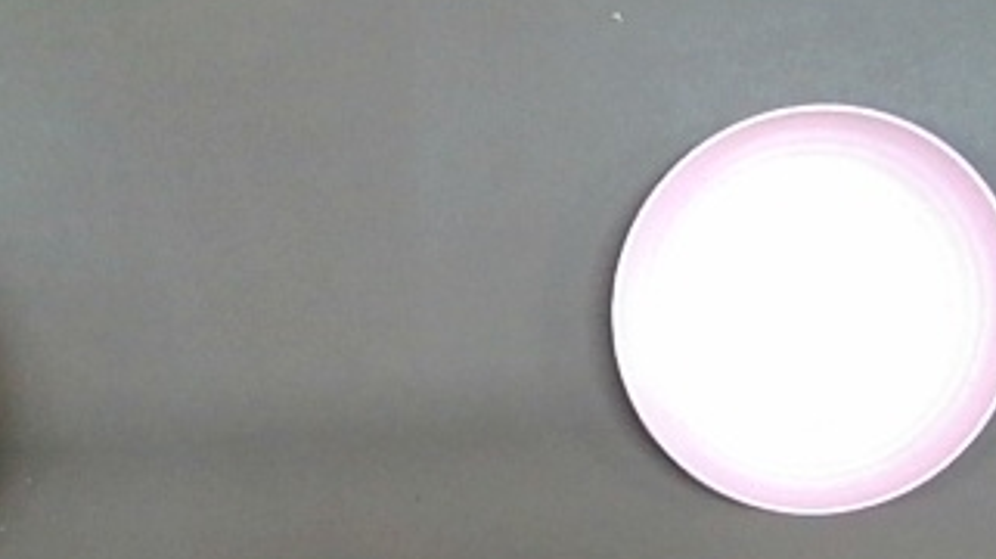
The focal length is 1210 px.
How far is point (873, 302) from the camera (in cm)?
58.6
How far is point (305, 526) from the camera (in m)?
0.639
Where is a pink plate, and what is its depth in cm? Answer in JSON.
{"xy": [817, 312], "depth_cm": 58.9}
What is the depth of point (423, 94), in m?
0.597
